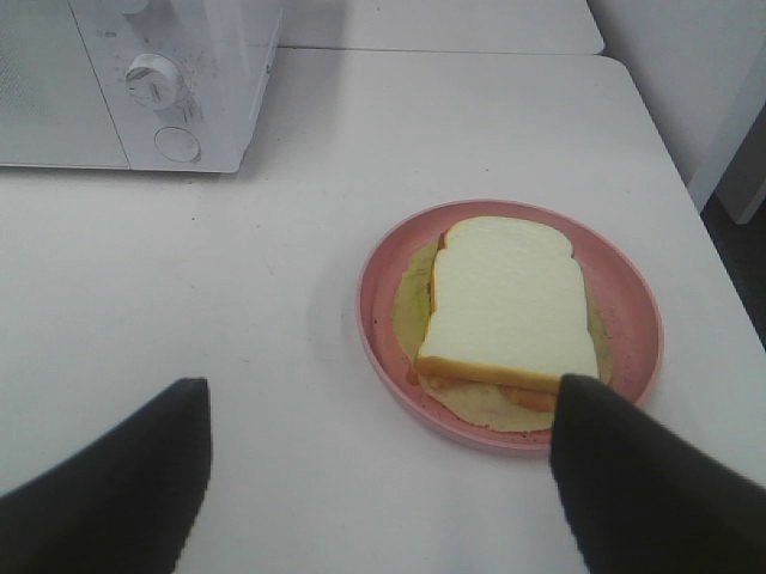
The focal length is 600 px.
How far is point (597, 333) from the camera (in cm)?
40.8
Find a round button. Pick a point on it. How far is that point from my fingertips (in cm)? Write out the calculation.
Where the fingertips would meet: pixel (383, 418), depth ≈ 12.0 cm
Round button: pixel (176, 144), depth ≈ 49.6 cm
Ahead = object depth − fingertip depth = 49.6 − 12.0 = 37.6 cm
Right of the fingertips ≈ -17.0 cm
Down from the fingertips ≈ -13.0 cm
Distance = √(ahead² + right² + down²) = √(37.6² + (-17.0)² + (-13.0)²) = 43.3 cm
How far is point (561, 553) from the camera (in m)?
0.326
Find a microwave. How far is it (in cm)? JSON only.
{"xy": [115, 84], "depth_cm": 45.5}
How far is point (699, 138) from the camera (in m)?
0.560
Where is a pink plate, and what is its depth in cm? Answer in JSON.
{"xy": [620, 292], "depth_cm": 42.9}
